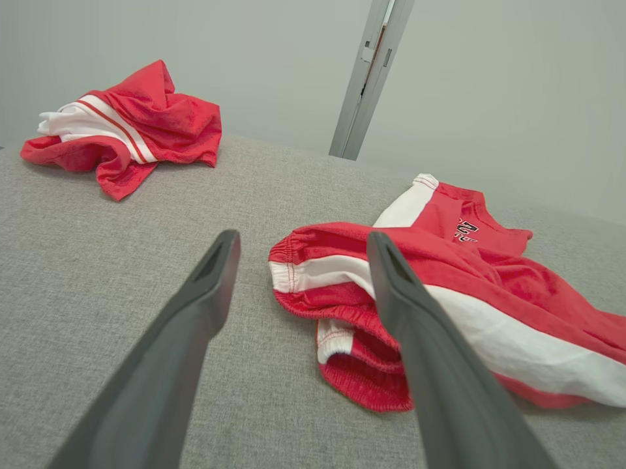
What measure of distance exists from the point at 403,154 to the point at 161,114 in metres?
0.629

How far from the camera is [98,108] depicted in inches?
11.24

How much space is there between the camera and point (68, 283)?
0.193 m

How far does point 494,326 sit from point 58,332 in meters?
0.245

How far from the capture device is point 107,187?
0.838 ft

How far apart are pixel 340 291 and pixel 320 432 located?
0.254 feet

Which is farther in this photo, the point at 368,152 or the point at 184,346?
the point at 368,152

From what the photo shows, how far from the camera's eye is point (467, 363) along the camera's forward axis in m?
0.065

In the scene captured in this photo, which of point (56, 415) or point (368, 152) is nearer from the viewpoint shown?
point (56, 415)

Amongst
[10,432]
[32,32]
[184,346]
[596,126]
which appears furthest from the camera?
[596,126]

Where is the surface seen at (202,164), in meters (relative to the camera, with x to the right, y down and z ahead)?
(-0.121, -0.078, 0.343)

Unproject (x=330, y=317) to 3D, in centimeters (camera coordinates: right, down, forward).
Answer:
(1.1, 4.8, 18.9)

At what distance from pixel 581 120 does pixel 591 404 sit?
2.569 ft

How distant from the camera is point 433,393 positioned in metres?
0.063

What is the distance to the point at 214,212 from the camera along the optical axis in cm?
27.9

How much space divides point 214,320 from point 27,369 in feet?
0.491

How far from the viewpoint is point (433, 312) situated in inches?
3.00

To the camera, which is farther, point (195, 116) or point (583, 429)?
point (195, 116)

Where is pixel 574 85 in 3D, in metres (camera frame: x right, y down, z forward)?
(0.577, -0.330, 0.702)

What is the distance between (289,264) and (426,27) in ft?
2.148

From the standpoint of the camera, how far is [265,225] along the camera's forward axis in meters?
0.283

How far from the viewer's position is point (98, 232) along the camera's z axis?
0.231 meters

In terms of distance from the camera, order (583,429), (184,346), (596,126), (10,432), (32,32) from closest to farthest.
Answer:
(184,346) → (10,432) → (583,429) → (32,32) → (596,126)
